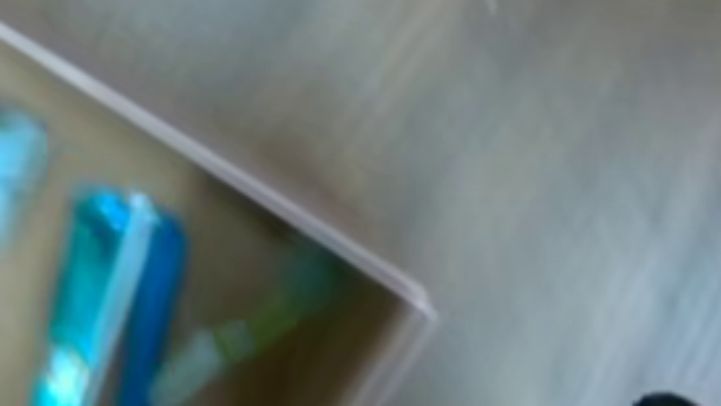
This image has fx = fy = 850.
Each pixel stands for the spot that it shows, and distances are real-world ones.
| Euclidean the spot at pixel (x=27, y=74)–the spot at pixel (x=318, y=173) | 123 mm |
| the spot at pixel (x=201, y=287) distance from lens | 341 mm |
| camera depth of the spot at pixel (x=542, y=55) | 346 mm |
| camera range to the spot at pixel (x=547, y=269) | 360 mm |
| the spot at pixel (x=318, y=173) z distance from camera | 340 mm |
